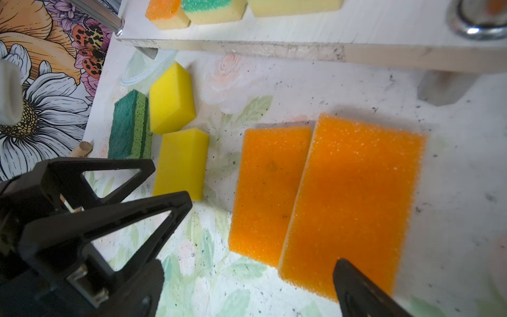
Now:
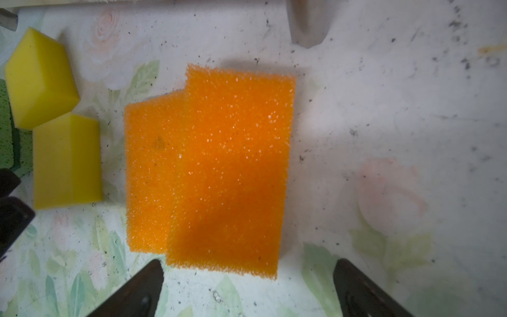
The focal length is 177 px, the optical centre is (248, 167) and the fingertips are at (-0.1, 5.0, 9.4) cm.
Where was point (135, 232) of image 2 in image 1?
[236, 235]
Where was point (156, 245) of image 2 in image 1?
[255, 252]
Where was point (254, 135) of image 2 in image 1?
[377, 183]
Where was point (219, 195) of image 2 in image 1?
[334, 229]
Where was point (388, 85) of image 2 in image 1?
out of view
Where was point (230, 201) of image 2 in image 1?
[345, 237]
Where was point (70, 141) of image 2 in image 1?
[192, 150]
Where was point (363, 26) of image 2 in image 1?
out of view
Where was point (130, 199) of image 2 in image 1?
[237, 206]
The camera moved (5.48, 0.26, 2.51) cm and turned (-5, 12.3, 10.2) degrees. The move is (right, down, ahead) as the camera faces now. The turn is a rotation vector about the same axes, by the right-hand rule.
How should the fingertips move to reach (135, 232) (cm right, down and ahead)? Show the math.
Same point in image 1: (236, 235)
Lens distortion: small
Without the rotation = (236, 235) rotated by (5, -12.3, -10.2) degrees = (209, 224)
Shift in x = 209 − 135 = 74 px
Pixels from centre = 209 − 248 = -39 px
Depth = (focal length × move right − pixels from centre × move ahead) / shift = (177 × 5.48 − (-39) × 2.51) / 74 = (969.96 − (-97.89)) / 74 = 1067.85 / 74 = 14.4 cm
Right of the camera ≈ -9.2 cm
Down from the camera ≈ 4.9 cm
Offset = (right, down, depth) − fingertips = (-9.2, 4.9, 14.4) − (-0.1, 5.0, 9.4) = (-9.1, -0.1, 5.0) cm
Between the fingers? no
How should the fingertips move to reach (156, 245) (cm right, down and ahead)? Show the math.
Same point in image 1: (255, 252)
Lens distortion: small
Without the rotation = (255, 252) rotated by (5, -12.3, -10.2) degrees = (231, 235)
Shift in x = 231 − 156 = 75 px
Pixels from centre = 231 − 248 = -17 px
Depth = (focal length × move right − pixels from centre × move ahead) / shift = (177 × 5.48 − (-17) × 2.51) / 75 = (969.96 − (-42.67)) / 75 = 1012.63 / 75 = 13.5 cm
Right of the camera ≈ -7.0 cm
Down from the camera ≈ 5.5 cm
Offset = (right, down, depth) − fingertips = (-7.0, 5.5, 13.5) − (-0.1, 5.0, 9.4) = (-6.9, 0.5, 4.1) cm
Between the fingers? no
